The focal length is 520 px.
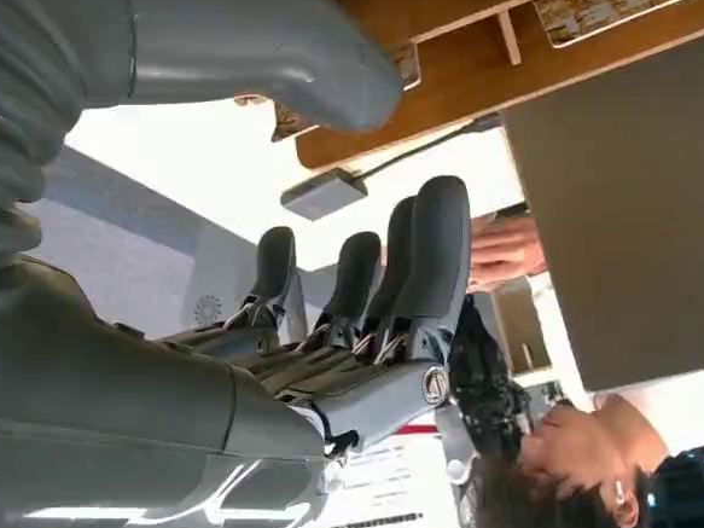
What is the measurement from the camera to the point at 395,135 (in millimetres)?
208

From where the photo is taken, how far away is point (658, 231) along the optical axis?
0.26 m

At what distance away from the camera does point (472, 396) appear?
1976 mm

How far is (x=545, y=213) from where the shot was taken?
0.30m

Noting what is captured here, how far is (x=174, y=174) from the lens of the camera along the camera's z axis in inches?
17.82

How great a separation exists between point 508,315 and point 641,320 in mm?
2462

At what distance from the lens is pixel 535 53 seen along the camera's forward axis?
7.57 inches

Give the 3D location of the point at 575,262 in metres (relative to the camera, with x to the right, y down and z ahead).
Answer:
(0.122, -0.001, 0.276)

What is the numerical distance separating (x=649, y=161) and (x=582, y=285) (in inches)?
3.55

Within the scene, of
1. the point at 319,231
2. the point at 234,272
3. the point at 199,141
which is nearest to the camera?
the point at 199,141

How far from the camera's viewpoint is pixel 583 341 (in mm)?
252

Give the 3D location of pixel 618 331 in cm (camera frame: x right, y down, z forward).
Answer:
(13.2, 3.3, 24.6)

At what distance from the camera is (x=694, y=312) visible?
0.23 metres

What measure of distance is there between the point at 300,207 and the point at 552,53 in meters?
0.34

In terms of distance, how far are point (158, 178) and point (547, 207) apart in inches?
12.55

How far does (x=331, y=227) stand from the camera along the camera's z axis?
588mm

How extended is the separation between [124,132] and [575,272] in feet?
1.06

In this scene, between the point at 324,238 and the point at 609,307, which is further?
the point at 324,238

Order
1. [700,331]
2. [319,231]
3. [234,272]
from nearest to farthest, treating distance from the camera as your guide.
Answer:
[700,331]
[319,231]
[234,272]

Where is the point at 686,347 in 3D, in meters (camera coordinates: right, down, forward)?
(0.155, 0.039, 0.228)

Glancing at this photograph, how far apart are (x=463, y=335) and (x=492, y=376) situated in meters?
0.20

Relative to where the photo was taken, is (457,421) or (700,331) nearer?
(700,331)

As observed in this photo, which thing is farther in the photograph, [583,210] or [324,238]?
[324,238]
